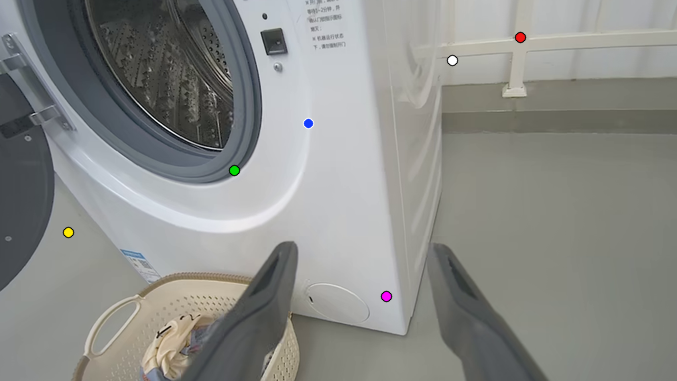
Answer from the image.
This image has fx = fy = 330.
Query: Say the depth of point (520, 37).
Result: Approximately 876mm.
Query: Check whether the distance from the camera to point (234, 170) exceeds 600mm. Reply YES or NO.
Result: NO
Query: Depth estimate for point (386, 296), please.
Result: I'd estimate 438mm.
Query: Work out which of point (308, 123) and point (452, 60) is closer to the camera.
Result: Point (308, 123) is nearer.
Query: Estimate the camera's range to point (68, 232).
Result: Somewhere near 957mm.
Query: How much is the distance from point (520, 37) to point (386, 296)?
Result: Straight line: 817mm.
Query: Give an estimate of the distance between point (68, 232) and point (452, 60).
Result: About 1220mm apart.
